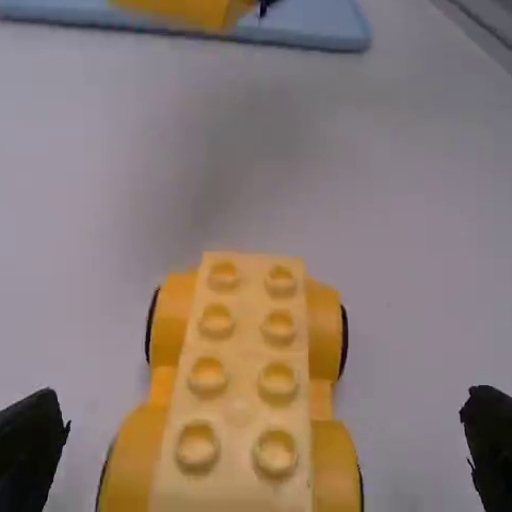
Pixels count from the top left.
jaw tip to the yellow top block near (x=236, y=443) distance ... 11 millimeters
